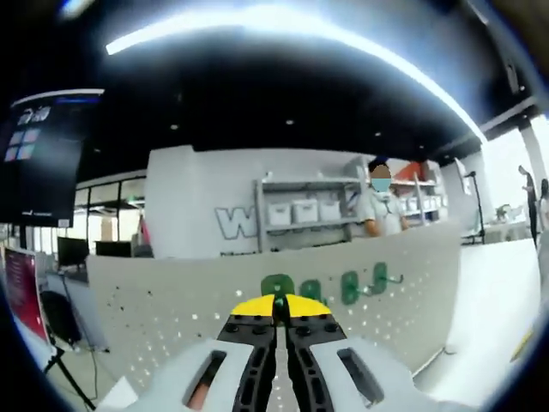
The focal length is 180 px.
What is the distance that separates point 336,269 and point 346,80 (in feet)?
7.644

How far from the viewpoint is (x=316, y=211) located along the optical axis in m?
2.212

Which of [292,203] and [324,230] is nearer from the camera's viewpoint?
[292,203]

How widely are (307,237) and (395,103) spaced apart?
2.536 meters

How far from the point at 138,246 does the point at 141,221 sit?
1.174ft

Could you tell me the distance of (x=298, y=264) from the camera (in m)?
0.186

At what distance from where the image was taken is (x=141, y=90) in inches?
51.32

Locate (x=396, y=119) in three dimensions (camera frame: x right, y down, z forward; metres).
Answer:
(2.014, -1.521, 2.312)

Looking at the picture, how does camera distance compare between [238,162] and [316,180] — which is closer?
[316,180]

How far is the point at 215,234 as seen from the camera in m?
2.543

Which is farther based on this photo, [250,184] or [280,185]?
[250,184]

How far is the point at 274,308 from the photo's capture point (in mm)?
93

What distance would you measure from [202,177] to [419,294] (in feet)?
9.290

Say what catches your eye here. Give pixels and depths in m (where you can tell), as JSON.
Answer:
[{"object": "person", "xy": [379, 202]}, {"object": "green hook", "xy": [276, 285], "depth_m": 0.125}, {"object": "pegboard", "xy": [154, 300], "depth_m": 0.149}]

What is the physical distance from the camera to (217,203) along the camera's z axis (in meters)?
2.611

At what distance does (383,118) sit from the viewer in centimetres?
231.9

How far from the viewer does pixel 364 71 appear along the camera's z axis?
1.518 metres

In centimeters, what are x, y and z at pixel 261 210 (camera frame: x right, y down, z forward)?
(-18.4, 0.8, 208.7)
